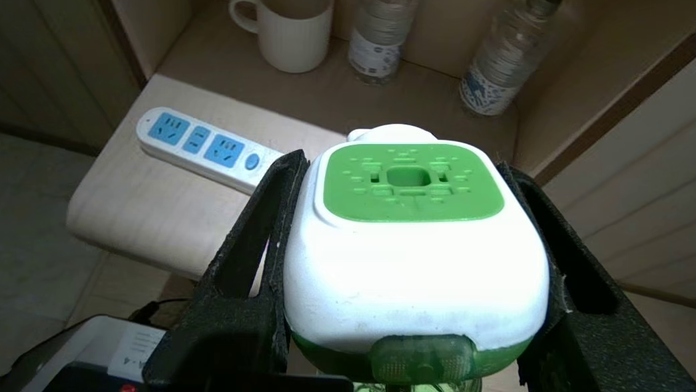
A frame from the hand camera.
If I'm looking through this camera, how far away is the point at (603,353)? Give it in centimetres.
6.5 cm
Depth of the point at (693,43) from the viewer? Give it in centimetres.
27.2 cm
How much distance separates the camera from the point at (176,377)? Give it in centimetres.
6.3 cm
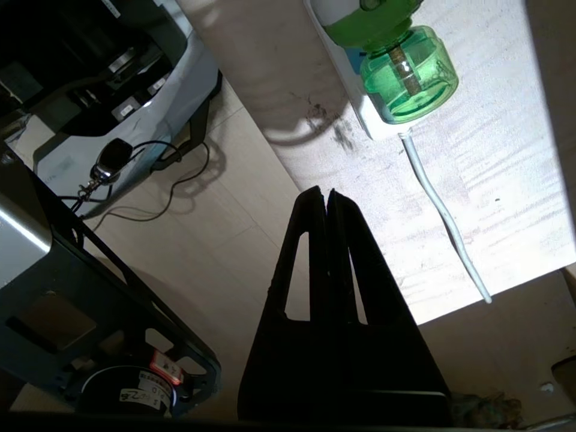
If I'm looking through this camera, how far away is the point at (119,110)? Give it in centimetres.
94.3 cm
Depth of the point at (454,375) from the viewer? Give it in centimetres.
173.2 cm
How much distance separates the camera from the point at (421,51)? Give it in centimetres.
19.3 cm
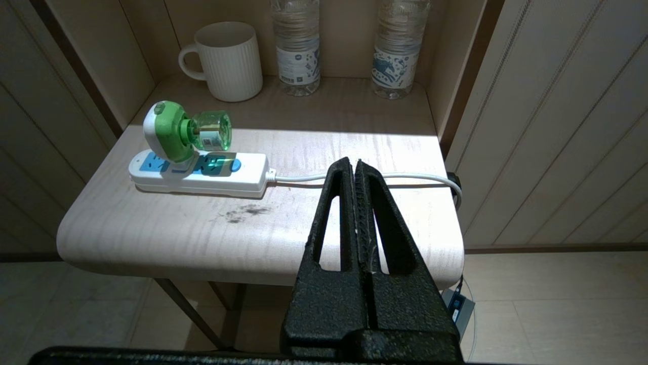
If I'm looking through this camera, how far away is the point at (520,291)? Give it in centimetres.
111.7 cm
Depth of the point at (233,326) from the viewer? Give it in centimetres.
101.5 cm
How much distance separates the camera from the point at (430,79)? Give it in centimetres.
55.5 cm
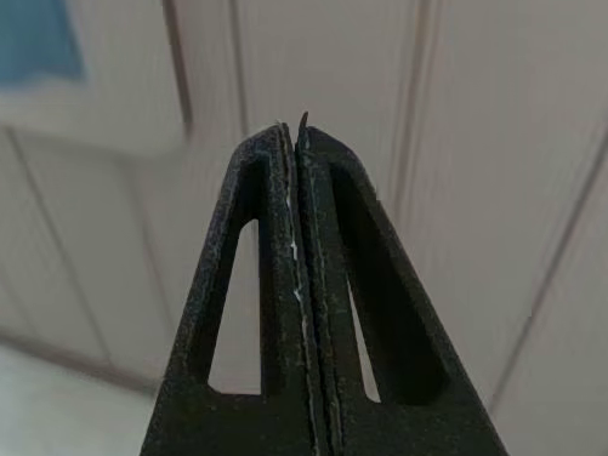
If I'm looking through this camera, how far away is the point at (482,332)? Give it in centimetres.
74.4 cm
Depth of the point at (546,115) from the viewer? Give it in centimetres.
51.1 cm
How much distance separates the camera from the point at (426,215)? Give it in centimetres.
63.1 cm
